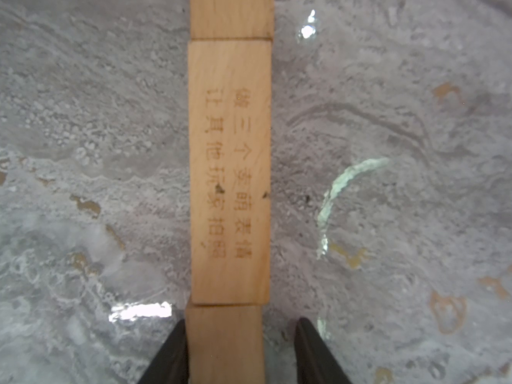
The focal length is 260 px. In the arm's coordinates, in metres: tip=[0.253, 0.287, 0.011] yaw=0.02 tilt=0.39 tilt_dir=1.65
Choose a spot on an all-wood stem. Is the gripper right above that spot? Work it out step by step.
All-wood stem: pixel (231, 169)
Going straight down, the gripper lands at: (242, 334)
Gap right in the image ~ -0.003 m
Gap up in the image ~ 0.057 m
Image right, in the arm's axes = (cos(yaw), sin(yaw)) = (cos(0.02), sin(0.02)) = (1.000, 0.020)
Image up, in the arm's axes = (-sin(yaw), cos(yaw)) = (-0.020, 1.000)
Move = gap right * image right + gap up * image up = -0.003 * (1.000, 0.020) + 0.057 * (-0.020, 1.000) = (-0.004, 0.057) m
New position = tip + move = (0.253, 0.287) + (-0.004, 0.057) = (0.249, 0.344) m
Length of the move = sqrt((-0.004)**2 + 0.057**2) = 0.057 m
Lined up (within 0.02 m)? 0.057 >= 0.02, so no
